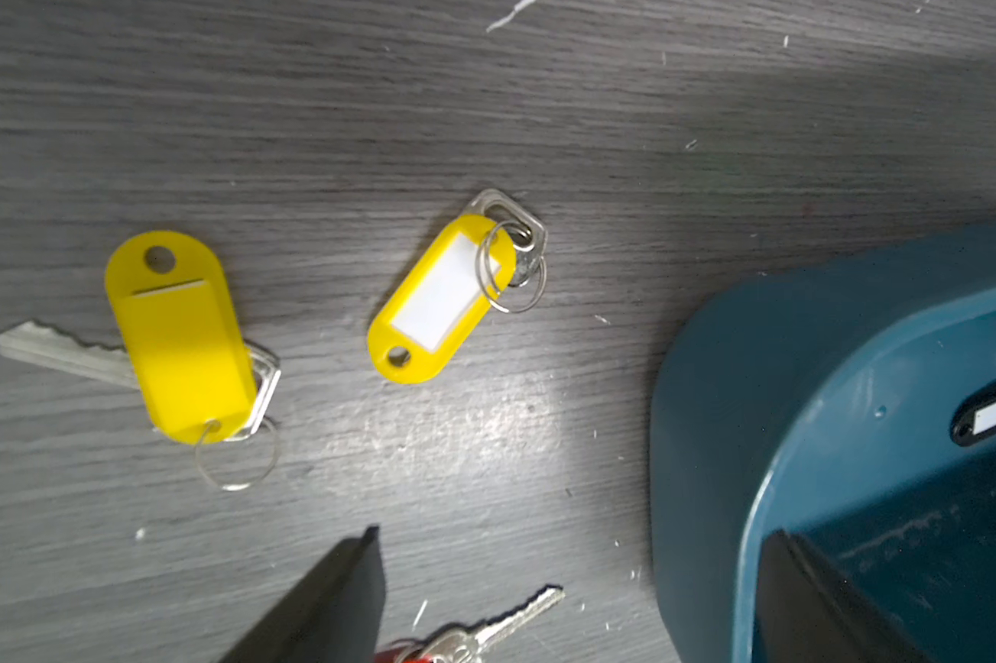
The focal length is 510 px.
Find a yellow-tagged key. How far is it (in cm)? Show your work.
Pixel: (163, 274)
Endpoints: (148, 232), (218, 440)
Apparent size = √((218 − 148)² + (440 − 232)²) = 219 px
Real size ≈ 4.9 cm
Distance from the camera = focal length × real size ÷ apparent size = 510 × 4.9 ÷ 219 = 11.4 cm
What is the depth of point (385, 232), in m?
0.13
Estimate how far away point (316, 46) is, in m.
0.12
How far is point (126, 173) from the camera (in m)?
0.11
